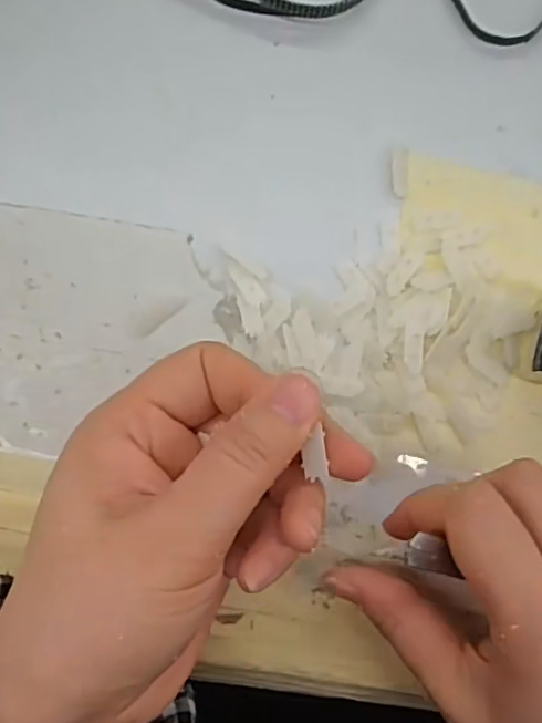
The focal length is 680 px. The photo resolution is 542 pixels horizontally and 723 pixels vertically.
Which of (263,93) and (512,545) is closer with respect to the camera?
(512,545)

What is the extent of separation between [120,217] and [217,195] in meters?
0.035

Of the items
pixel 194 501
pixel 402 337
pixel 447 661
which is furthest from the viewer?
pixel 402 337

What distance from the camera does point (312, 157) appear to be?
0.259 m

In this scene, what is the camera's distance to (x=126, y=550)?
16.7 cm

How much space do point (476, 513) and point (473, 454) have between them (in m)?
0.060

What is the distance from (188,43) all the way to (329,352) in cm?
11.9

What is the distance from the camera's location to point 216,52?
259 millimetres

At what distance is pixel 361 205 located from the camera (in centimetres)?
25.8

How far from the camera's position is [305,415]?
186 mm

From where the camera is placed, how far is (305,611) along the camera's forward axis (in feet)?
0.791

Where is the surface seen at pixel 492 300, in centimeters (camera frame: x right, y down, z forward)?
(8.2, -2.1, 25.2)

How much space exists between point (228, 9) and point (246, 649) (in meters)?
0.227

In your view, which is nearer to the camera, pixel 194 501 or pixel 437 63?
pixel 194 501

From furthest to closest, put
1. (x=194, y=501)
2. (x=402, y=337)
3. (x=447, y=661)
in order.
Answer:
1. (x=402, y=337)
2. (x=447, y=661)
3. (x=194, y=501)

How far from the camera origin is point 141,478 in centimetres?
18.7

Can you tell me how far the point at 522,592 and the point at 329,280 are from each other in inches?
5.01

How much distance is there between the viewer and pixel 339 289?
252 millimetres

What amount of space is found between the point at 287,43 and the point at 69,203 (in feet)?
0.317

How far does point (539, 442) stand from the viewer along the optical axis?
250 millimetres

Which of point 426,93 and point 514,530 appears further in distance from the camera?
point 426,93

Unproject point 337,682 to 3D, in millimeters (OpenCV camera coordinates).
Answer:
(25, 119, 239)

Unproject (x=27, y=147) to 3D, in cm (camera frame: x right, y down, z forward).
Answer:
(-8.5, -7.3, 25.5)
